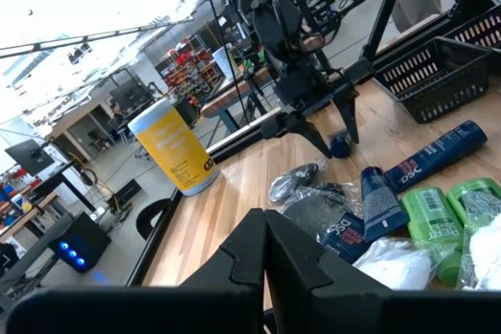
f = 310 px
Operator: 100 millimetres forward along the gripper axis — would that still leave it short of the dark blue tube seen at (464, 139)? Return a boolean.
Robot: true
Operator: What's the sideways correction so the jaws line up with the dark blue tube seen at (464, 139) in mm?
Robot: It comes to 225 millimetres right.
